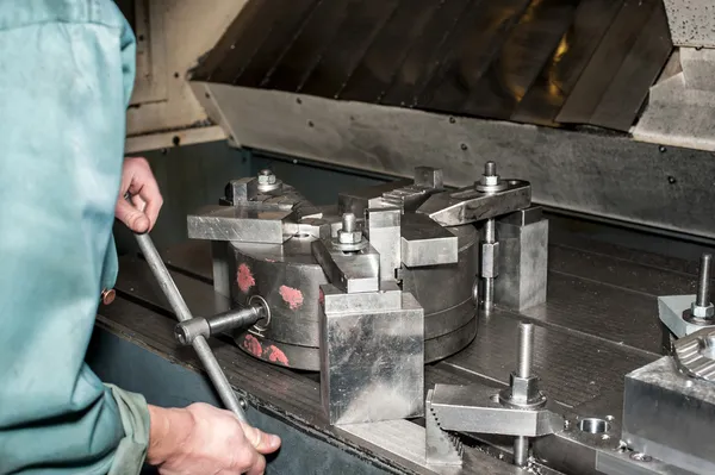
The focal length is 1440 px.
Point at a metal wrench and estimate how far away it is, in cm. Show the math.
Pixel: (185, 317)
Opposite edges: (135, 233), (242, 422)
Span in the image = √((242 − 135)² + (422 − 233)²) = 217 px
Actual span ≈ 25.0 cm
Depth = focal length × actual span / span in the image = 1440 × 25.0 / 217 = 165.9 cm
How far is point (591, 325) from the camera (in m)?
1.819
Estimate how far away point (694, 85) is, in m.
1.994
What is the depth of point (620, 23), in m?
2.161
